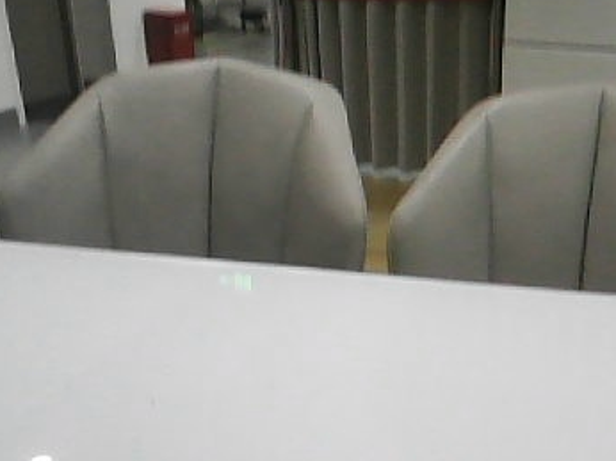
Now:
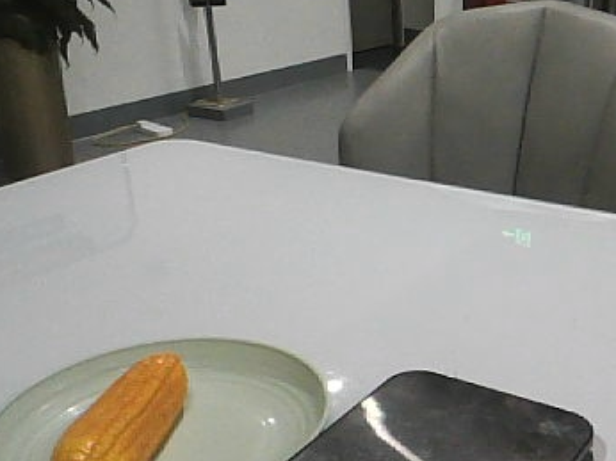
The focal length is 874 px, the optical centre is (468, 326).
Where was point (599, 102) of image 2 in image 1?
[286, 156]
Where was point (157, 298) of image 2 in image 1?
out of view
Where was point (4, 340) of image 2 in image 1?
out of view
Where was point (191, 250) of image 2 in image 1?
out of view
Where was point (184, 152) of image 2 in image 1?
out of view
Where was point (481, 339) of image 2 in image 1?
[169, 421]
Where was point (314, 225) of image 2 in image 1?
out of view
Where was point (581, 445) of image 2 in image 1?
out of view
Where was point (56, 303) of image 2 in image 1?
out of view
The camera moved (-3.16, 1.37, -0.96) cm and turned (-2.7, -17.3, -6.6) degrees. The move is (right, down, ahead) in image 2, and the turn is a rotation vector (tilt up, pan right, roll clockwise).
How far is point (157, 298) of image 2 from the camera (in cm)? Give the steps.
In image 1: out of view, so can't triangulate
Depth: about 74.4 cm
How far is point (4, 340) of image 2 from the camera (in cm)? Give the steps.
In image 1: out of view, so can't triangulate
Depth: about 67.4 cm
